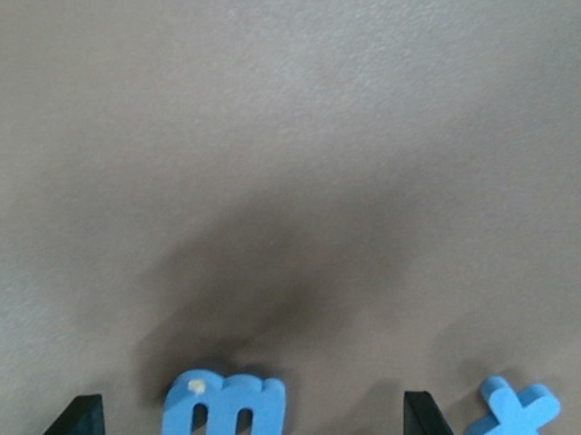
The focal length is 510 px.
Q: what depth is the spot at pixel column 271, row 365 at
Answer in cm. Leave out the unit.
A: 16.0
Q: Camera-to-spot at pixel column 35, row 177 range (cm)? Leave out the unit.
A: 14.9
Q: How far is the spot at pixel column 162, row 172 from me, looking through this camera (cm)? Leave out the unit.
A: 15.0
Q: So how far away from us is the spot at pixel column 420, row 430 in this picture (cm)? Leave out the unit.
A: 12.9
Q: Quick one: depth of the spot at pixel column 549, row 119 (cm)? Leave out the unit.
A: 14.8
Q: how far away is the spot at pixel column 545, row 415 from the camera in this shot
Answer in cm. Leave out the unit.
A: 15.7
